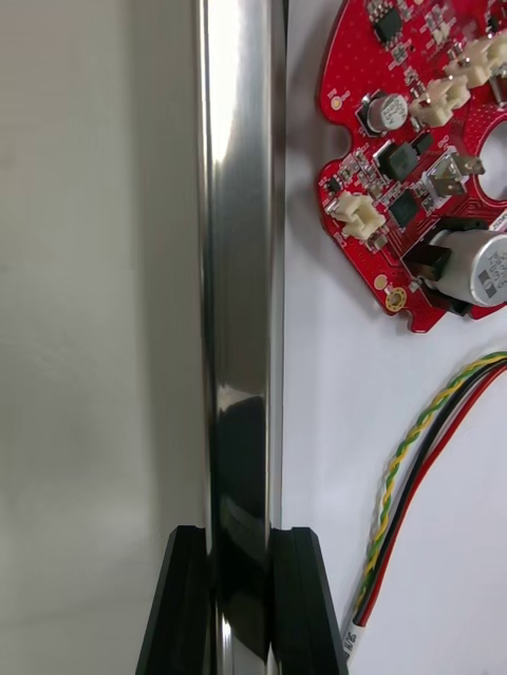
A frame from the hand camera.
What is the distance between the camera and the spot at 359,304? Tell me briefly.
Somewhere near 102mm.
Please report the distance between the lens and the spot at 170,45. Tell me briefly.
The depth is 80mm.
What's the depth to the spot at 314,121? Tell me briefly.
The spot at 314,121 sits about 89mm away.
The spot at 438,448: more than 190mm from the lens or not? Answer yes or no.
No
The spot at 165,234 is how far from the camera? Tell me briefly.
About 89mm from the camera.
Say how far the spot at 464,33 is from the spot at 72,84. Tell me briefly.
Roughly 78mm.
How far apart are the spot at 170,45 and the spot at 359,304 in real space, point to point? Tell me briefly.
It comes to 68mm.
